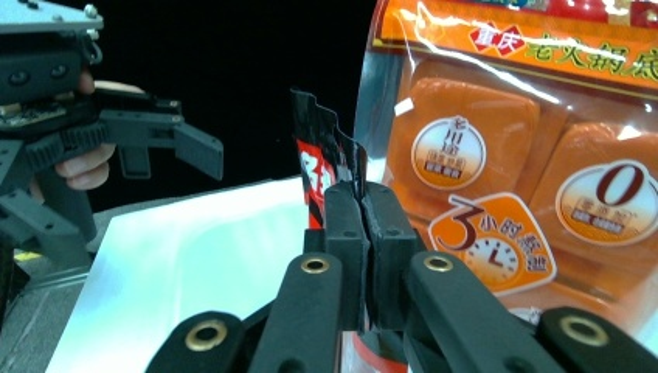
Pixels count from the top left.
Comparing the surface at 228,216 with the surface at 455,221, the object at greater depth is the surface at 228,216.
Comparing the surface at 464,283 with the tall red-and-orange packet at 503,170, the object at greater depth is the tall red-and-orange packet at 503,170.
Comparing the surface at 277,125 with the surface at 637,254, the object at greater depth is the surface at 277,125.
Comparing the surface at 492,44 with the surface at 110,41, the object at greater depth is the surface at 110,41.
